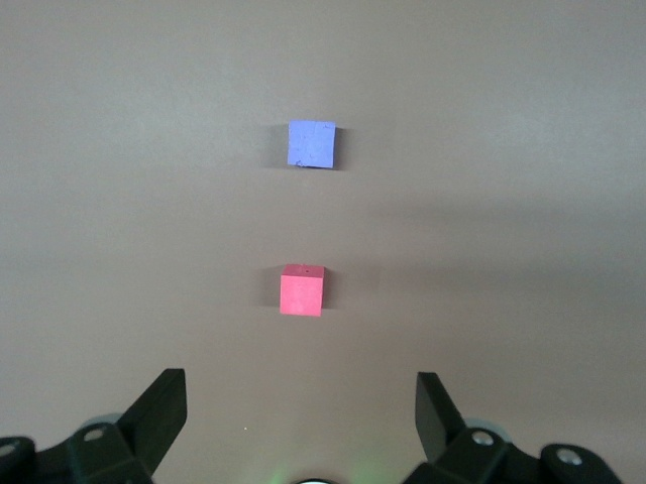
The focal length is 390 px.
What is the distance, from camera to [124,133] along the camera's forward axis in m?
0.58

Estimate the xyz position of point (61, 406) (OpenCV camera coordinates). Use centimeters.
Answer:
(-46.5, 28.2, 68.0)

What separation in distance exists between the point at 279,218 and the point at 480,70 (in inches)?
14.17

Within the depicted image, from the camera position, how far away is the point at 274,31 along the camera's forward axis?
54.3 cm

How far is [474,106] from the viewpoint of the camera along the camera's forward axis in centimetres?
55.9

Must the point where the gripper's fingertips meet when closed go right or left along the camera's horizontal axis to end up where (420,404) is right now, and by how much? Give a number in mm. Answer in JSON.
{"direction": "right", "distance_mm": 46}

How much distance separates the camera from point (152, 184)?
0.59 meters

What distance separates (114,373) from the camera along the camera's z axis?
2.178 ft

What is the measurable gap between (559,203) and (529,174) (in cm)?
6.5

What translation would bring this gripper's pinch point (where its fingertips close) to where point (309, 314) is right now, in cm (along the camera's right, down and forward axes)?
(-1.4, 3.7, 40.8)

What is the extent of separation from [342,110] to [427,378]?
1.567 feet

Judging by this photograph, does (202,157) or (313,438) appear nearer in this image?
(202,157)

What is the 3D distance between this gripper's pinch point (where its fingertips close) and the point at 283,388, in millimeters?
534

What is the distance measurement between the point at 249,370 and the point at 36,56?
0.57 m

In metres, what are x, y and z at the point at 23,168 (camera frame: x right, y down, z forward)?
(-0.461, -0.118, 0.591)

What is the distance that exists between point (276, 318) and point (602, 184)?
1.767ft

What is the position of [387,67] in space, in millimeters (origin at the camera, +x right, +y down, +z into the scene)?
(86, -253, 550)

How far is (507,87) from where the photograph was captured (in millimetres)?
552

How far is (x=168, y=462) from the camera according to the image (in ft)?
2.30

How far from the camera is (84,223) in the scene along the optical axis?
0.61 m

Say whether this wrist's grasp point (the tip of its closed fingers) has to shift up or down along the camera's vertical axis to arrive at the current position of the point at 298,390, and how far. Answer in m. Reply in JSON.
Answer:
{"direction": "down", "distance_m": 0.183}

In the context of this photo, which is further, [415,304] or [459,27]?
[415,304]

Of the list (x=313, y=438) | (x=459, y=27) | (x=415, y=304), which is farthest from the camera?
(x=313, y=438)

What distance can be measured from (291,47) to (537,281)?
512mm

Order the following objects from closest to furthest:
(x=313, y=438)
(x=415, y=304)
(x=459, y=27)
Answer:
(x=459, y=27) → (x=415, y=304) → (x=313, y=438)

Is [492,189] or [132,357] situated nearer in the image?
[492,189]

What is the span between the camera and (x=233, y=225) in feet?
1.98
